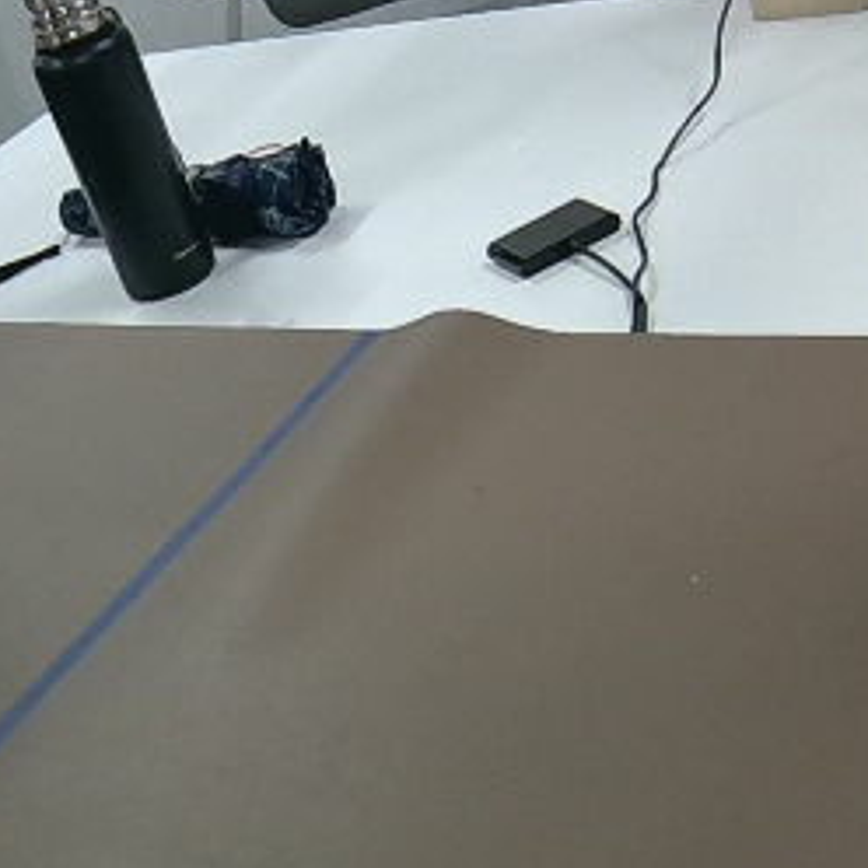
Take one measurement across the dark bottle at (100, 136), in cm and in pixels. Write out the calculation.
Real span ~ 6.7 cm
Opposite edges: (68, 149), (159, 113)
Apparent span = sqrt((159 - 68)**2 + (149 - 113)**2) = 98 px
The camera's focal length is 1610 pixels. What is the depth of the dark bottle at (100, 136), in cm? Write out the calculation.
Depth = focal length * real span / apparent span = 1610 * 6.7 / 98 = 110.1 cm
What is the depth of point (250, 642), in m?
0.607
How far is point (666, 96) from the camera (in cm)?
116.0
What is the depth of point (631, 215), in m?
1.030
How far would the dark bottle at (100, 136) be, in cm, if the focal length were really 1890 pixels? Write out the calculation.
Depth = focal length * real span / apparent span = 1890 * 6.7 / 98 = 129.2 cm
